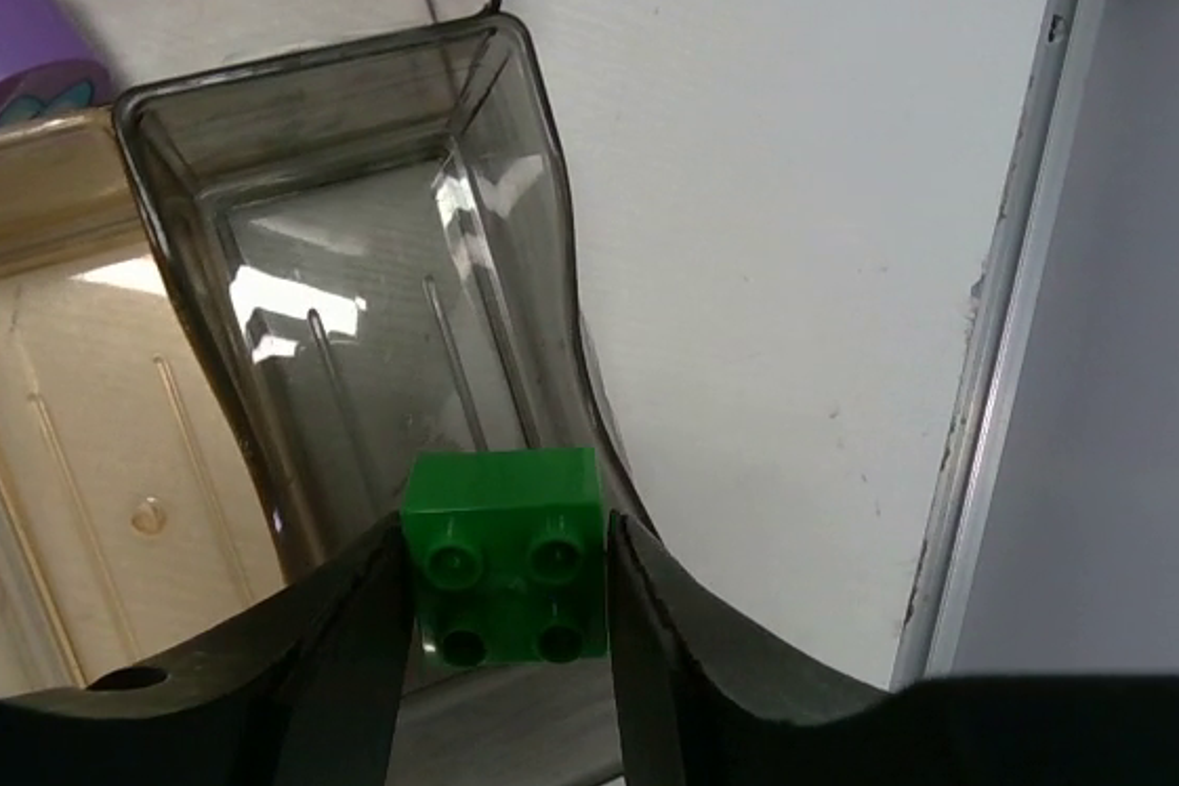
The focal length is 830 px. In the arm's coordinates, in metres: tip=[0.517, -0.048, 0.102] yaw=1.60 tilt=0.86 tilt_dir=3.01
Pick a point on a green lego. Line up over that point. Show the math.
Green lego: pixel (505, 526)
Where the gripper would land: (510, 534)
Offset right in the picture ≈ -0.003 m
Offset up in the picture ≈ 0.003 m
Picture right, in the arm's axes = (cos(yaw), sin(yaw)) = (cos(1.60), sin(1.60)) = (-0.029, 1.000)
Picture up, in the arm's axes = (-sin(yaw), cos(yaw)) = (-1.000, -0.029)
Move = offset right × picture right + offset up × picture up = -0.003 × (-0.029, 1.000) + 0.003 × (-1.000, -0.029) = (-0.003, -0.003) m
New position = tip + move = (0.517, -0.048) + (-0.003, -0.003) = (0.514, -0.051) m
Distance to move = √((-0.003)² + (-0.003)²) = 0.004 m
Lined up to begin with (within 0.02 m)? 0.004 < 0.02, so yes
